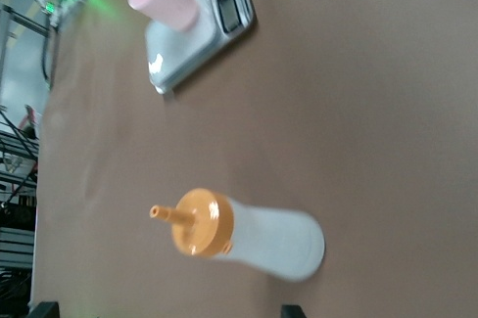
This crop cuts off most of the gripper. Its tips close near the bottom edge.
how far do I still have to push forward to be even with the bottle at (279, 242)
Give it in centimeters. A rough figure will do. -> 18
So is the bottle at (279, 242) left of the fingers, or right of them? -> right
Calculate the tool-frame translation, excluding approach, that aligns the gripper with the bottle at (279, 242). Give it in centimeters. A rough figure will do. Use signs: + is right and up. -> 9, -2
